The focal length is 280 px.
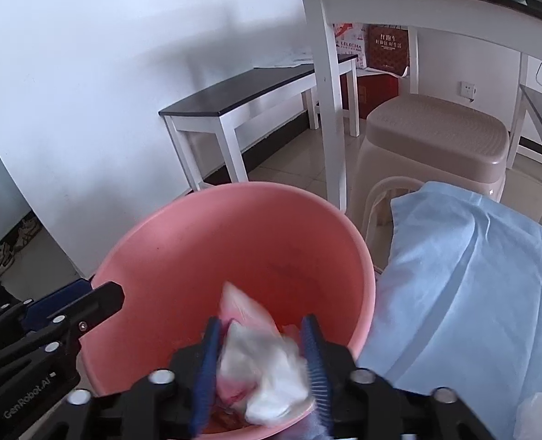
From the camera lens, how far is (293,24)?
1.234m

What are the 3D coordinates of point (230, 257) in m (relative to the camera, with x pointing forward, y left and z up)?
(0.309, 0.045, -0.042)

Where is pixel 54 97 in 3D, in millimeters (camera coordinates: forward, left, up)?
(572, 600, 370)

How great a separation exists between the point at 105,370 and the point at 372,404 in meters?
0.185

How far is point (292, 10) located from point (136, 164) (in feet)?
3.696

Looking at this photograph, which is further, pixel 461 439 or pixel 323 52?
pixel 323 52

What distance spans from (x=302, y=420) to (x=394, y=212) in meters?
0.211

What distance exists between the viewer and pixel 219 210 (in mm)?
277

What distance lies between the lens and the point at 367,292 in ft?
0.514

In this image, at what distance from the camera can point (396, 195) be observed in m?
0.477

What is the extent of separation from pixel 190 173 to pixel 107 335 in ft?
2.885

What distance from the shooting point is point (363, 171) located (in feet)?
1.720

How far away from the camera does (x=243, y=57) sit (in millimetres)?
1086

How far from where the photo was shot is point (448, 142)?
1.260 ft

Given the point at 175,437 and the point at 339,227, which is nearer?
the point at 175,437

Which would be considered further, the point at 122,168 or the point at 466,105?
the point at 466,105

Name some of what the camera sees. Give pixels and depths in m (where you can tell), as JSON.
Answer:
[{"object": "beige stool", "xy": [435, 131], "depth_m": 0.415}, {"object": "blurred white crumpled wad", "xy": [265, 371]}, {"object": "pink basin", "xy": [150, 233], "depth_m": 0.260}, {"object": "light blue cloth", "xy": [491, 269], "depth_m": 0.186}]

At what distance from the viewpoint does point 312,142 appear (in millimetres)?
1484
